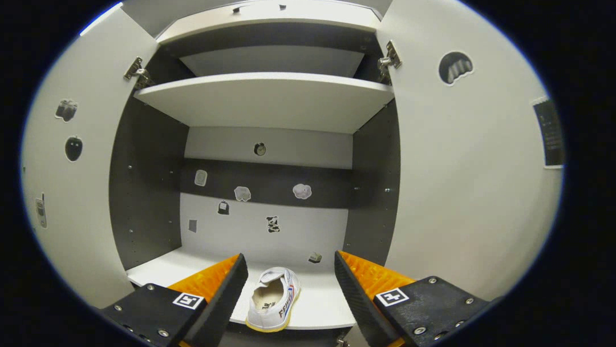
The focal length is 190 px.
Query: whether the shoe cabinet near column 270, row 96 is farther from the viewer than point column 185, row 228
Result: no
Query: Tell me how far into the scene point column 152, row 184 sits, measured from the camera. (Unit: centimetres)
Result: 32.2 cm
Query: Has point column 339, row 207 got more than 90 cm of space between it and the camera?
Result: no
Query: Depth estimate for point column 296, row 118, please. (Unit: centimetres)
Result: 41.1 cm
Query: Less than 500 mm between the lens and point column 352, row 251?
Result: yes
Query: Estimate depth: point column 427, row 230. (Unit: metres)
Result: 0.150 m
